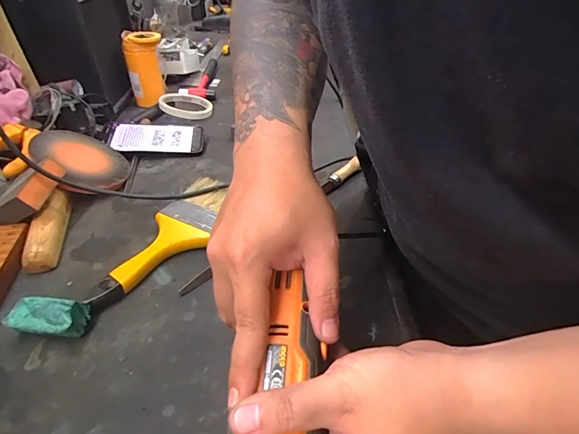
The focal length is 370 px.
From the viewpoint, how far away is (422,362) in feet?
0.637

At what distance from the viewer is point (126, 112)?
2.534 ft

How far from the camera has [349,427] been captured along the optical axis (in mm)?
192

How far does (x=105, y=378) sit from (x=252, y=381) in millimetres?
176

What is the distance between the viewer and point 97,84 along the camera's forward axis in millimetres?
677

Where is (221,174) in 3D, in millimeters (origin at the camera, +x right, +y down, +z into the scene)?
(-104, -65, 577)

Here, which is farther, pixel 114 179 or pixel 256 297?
pixel 114 179

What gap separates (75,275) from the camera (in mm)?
416

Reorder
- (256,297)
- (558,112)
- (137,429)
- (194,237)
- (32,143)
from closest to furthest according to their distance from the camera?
(558,112) < (256,297) < (137,429) < (194,237) < (32,143)

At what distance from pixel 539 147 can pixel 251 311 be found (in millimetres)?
166

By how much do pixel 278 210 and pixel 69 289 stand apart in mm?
292

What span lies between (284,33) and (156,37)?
573 millimetres

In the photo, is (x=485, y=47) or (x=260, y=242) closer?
(x=485, y=47)

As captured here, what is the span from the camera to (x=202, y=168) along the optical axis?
1.934 feet

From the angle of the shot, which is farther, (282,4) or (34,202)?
(34,202)

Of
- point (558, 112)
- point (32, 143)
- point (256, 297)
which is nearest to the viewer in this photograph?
point (558, 112)

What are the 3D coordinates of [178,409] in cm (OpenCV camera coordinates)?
(-8.6, 15.0, 29.4)

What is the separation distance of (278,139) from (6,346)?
1.021ft

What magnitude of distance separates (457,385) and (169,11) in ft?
4.192

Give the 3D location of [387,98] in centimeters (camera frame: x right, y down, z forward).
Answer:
(5.2, -6.2, 19.6)

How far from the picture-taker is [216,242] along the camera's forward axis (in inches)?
9.53

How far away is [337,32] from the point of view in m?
0.208

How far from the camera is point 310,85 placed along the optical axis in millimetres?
302
